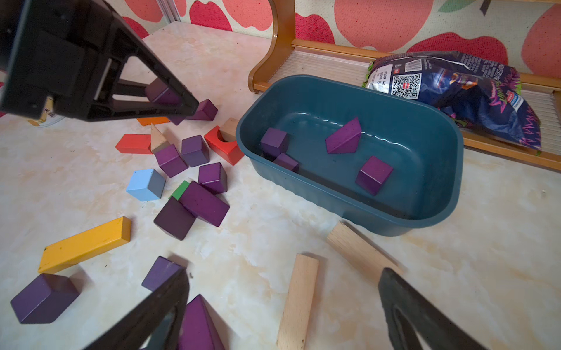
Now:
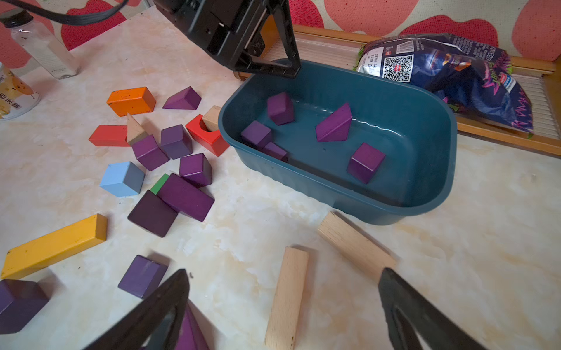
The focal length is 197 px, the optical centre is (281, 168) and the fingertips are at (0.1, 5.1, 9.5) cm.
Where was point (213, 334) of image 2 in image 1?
[227, 334]
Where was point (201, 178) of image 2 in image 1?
[217, 186]
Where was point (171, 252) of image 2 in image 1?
[189, 254]
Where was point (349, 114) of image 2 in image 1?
[359, 128]
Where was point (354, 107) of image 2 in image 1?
[364, 121]
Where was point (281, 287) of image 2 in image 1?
[292, 291]
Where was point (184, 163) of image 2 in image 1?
[203, 171]
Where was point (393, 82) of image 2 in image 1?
[400, 98]
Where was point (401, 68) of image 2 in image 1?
[409, 86]
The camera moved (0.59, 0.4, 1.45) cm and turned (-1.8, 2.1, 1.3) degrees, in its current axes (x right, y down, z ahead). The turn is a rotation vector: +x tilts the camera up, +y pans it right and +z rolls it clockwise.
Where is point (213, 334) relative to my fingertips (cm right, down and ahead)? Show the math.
Same point in image 1: (227, 334)
Lens distortion: small
Corrected for the turn = (227, 334) rotated by (1.8, -2.1, -1.3) degrees = (224, 327)
Parallax in x = 224 − 213 = 11 px
Pixels from centre = 224 − 281 = -57 px
Depth = (focal length × move right − pixels from centre × move ahead) / parallax = (197 × 0.59 − (-57) × 1.45) / 11 = (116.23 − (-82.65)) / 11 = 198.88 / 11 = 18.1 cm
Right of the camera ≈ -6.3 cm
Down from the camera ≈ 14.3 cm
Offset = (right, down, depth) − fingertips = (-6.3, 14.3, 18.1) − (0.1, 5.1, 9.5) = (-6.4, 9.2, 8.6) cm
Between the fingers? no
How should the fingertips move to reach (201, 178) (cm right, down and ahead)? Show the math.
Same point in image 1: (217, 186)
Lens distortion: small
Corrected for the turn = (217, 186) rotated by (1.8, -2.1, -1.3) degrees = (209, 182)
Parallax in x = 209 − 201 = 8 px, too small to triangulate
Depth ≈ 24.4 cm
Right of the camera = (x − centre x) × depth / focal length = (201 − 281) × 24.4 / 197 = -9.9 cm
Down from the camera = (y − centre y) × depth / focal length = (178 − 168) × 24.4 / 197 = 1.2 cm
Offset = (right, down, depth) − fingertips = (-9.9, 1.2, 24.4) − (0.1, 5.1, 9.5) = (-10.0, -3.9, 14.9) cm
Between the fingers? no
